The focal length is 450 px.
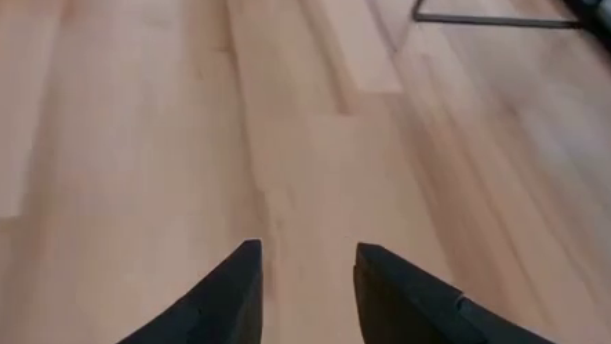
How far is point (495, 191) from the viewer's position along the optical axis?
329 millimetres

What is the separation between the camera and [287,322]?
0.779ft

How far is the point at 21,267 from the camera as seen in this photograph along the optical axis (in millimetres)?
223

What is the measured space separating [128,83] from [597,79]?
0.430m

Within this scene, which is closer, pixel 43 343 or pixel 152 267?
pixel 43 343

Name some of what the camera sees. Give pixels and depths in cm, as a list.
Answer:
- shelf leg (484, 21): 47.4 cm

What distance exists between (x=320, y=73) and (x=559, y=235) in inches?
8.26

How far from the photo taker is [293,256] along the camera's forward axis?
0.862 ft

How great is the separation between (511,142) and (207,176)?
0.240 metres

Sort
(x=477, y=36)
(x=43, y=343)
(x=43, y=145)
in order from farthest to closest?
(x=477, y=36)
(x=43, y=145)
(x=43, y=343)

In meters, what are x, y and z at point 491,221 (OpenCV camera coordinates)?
(0.125, 0.034, 0.311)

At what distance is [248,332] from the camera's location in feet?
0.254

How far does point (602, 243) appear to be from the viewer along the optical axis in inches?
12.63

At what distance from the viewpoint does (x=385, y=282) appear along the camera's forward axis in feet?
0.280

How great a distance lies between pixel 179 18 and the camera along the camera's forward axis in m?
0.378

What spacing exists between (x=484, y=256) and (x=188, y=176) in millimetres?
196

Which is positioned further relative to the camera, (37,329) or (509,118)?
(509,118)

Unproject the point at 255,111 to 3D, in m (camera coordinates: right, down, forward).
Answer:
(-0.037, -0.044, 0.329)
